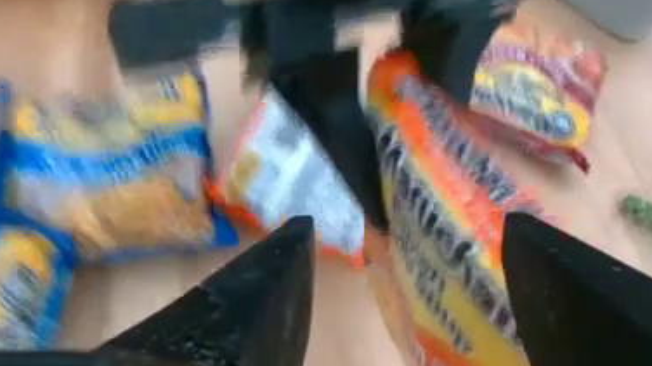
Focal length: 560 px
<question>Distance from the jaw tips to the packet at (446, 241) along the approach axis? (Unit: inches) Reply in plain English.</question>
<answer>1.6 in.</answer>
<question>Q: lateral offset of the packet at (446, 241) from the end effector's fingertips. (Unit: inches) Reply in plain English.</question>
<answer>For the packet at (446, 241): 0.6 in to the right.</answer>
<question>camera view, up or down, to get the fingers pointed at the packet at (446, 241)
Reply in plain English.</question>
<answer>Camera frame says down.</answer>
